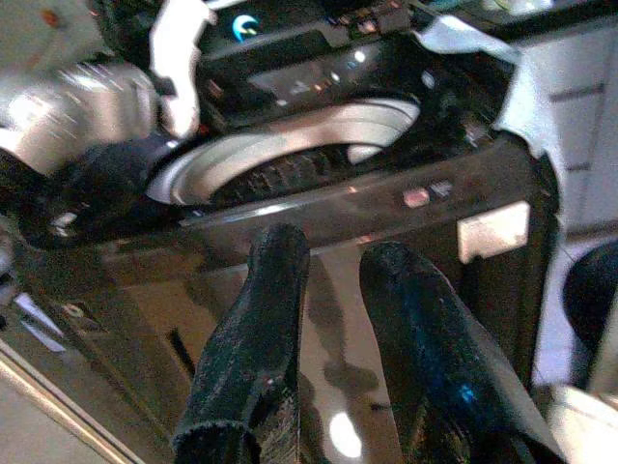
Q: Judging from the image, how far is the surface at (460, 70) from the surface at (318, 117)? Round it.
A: Approximately 30 cm
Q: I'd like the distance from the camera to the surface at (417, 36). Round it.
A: Approximately 54 cm
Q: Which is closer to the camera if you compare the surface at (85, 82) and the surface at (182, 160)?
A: The surface at (85, 82)
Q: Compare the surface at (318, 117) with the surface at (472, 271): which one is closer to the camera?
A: The surface at (472, 271)
